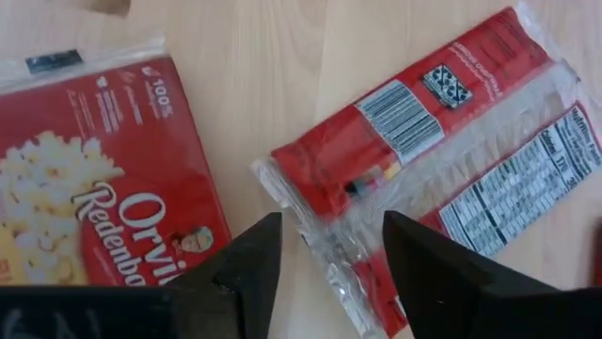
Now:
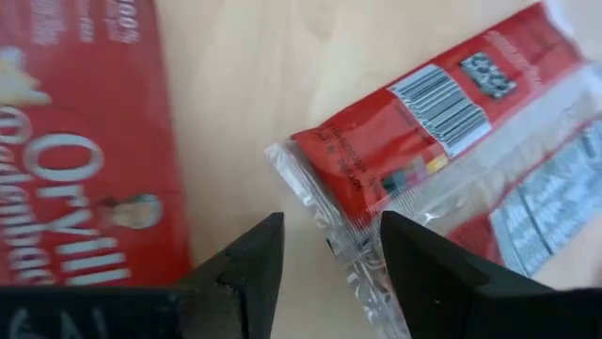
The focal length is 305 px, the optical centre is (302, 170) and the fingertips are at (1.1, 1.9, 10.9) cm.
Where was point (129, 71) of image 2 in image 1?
[172, 138]
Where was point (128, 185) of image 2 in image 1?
[185, 221]
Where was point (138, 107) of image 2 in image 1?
[182, 163]
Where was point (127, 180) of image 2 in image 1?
[184, 218]
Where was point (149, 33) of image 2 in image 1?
[180, 104]
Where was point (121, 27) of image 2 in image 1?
[160, 105]
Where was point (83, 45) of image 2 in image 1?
[138, 126]
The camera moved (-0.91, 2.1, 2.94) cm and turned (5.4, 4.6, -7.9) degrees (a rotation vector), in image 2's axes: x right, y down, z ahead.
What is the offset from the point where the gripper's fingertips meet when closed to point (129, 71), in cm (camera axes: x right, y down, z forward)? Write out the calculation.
In image 1: (172, 138)
Lens distortion: small
Corrected for the turn = (172, 138) rotated by (-5.4, -4.6, 7.9) degrees = (147, 146)
Shift in y = 146 - 71 = 75 px
Pixels from centre = 146 - 170 = -24 px
Depth = (focal length * move down - pixels from centre * move ahead) / shift = (305 * 2.1 - (-24) * 2.94) / 75 = (640.5 - (-70.56)) / 75 = 711.06 / 75 = 9.5 cm
Right of the camera = (x - centre x) * depth / focal length = (129 - 302) * 9.5 / 305 = -5.4 cm
Down from the camera = (y - centre y) * depth / focal length = (71 - 170) * 9.5 / 305 = -3.1 cm
Offset = (right, down, depth) - fingertips = (-5.4, -3.1, 9.5) - (1.1, 1.9, 10.9) = (-6.5, -5.0, -1.4) cm
Between the fingers? no
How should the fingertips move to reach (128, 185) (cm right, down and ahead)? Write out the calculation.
In image 1: (185, 221)
Lens distortion: small
Corrected for the turn = (185, 221) rotated by (-5.4, -4.6, 7.9) degrees = (145, 234)
Shift in y = 234 - 185 = 49 px
Pixels from centre = 234 - 170 = 64 px
Depth = (focal length * move down - pixels from centre * move ahead) / shift = (305 * 2.1 - 64 * 2.94) / 49 = (640.5 - 188.16) / 49 = 452.34 / 49 = 9.2 cm
Right of the camera = (x - centre x) * depth / focal length = (128 - 302) * 9.2 / 305 = -5.2 cm
Down from the camera = (y - centre y) * depth / focal length = (185 - 170) * 9.2 / 305 = 0.5 cm
Offset = (right, down, depth) - fingertips = (-5.2, 0.5, 9.2) - (1.1, 1.9, 10.9) = (-6.3, -1.4, -1.7) cm
Between the fingers? no
